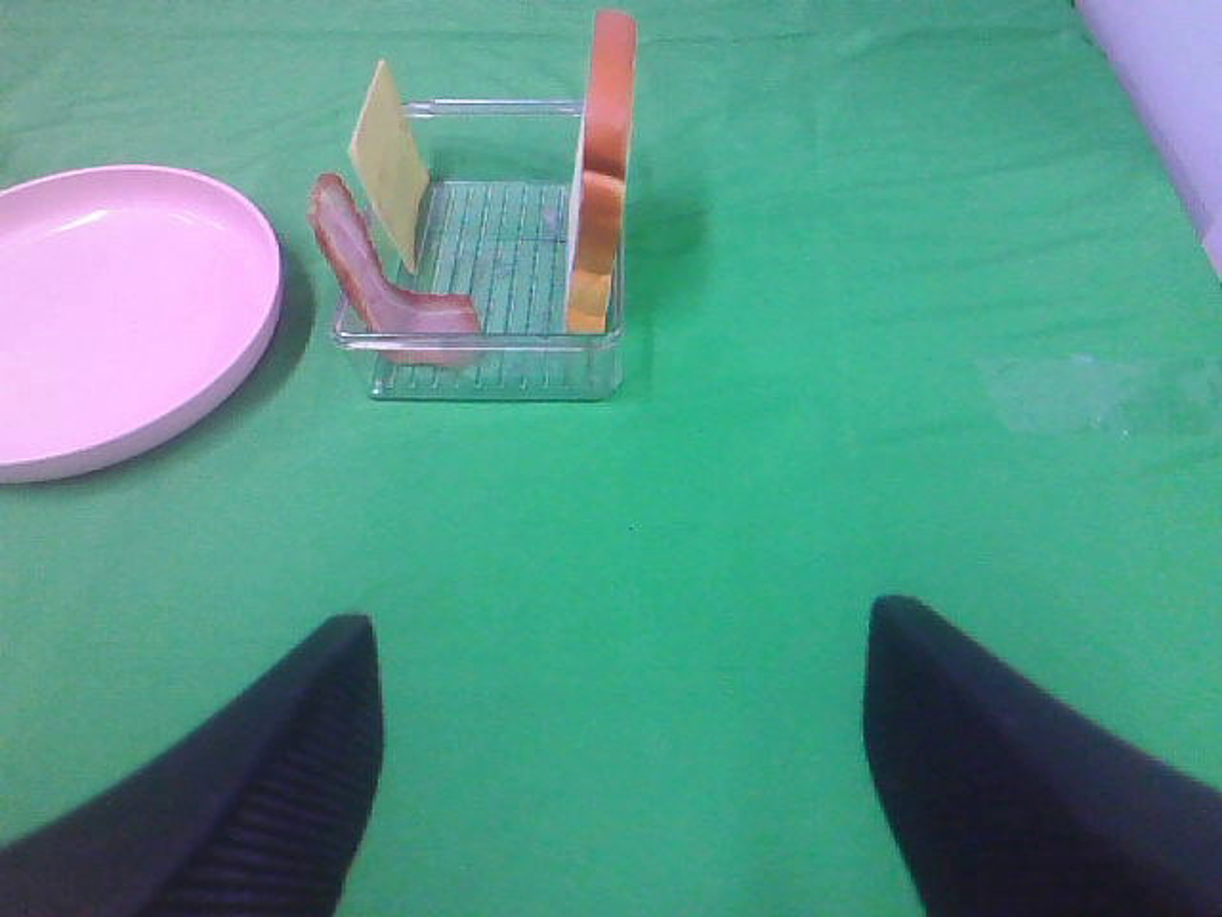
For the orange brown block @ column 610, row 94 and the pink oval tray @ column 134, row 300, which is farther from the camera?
The pink oval tray.
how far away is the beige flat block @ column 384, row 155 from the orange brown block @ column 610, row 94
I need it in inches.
About 6.2 inches.
